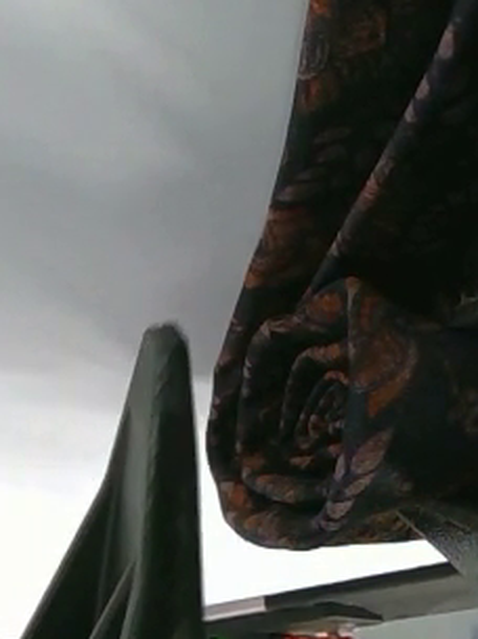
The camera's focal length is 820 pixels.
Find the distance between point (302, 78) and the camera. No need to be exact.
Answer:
11cm
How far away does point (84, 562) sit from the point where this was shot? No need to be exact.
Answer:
14cm
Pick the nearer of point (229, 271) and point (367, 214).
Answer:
Point (367, 214)
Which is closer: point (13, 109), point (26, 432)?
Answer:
Point (13, 109)
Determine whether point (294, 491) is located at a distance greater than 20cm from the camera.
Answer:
No
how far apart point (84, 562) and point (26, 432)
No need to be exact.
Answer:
8cm
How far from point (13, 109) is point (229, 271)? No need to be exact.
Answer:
5cm
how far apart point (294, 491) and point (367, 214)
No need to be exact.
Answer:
4cm
